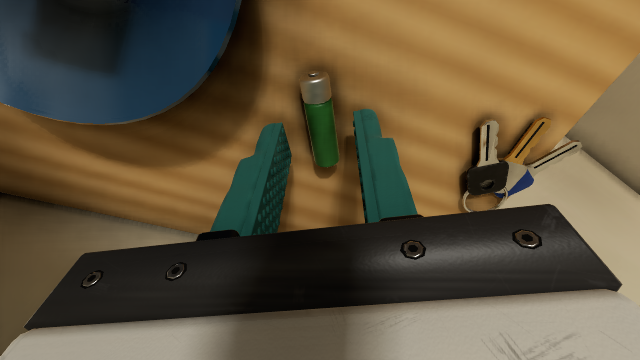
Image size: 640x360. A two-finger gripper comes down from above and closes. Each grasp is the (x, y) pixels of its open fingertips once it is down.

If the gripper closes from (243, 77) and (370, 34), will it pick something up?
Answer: No

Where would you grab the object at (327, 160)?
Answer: [[288, 121], [356, 112]]

